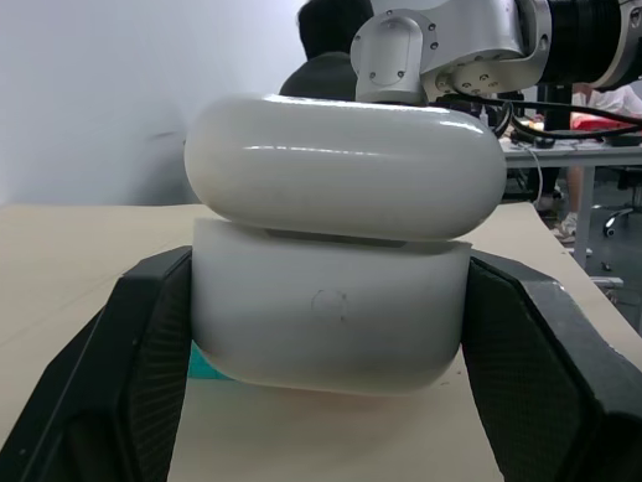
The white case at (334, 259) lies at roughly 8.3 cm from the camera.
The distance from the camera to the spot at (89, 332) comes out to 6.5 cm.
In the depth comparison of the spot at (136, 481) and the spot at (381, 364), the closer one is the spot at (136, 481).
A straight line from the spot at (89, 332) to the white case at (334, 259) would be 3.9 cm long.
From the camera's viewpoint, the closer of the spot at (491, 20) and the spot at (477, 393) is the spot at (477, 393).
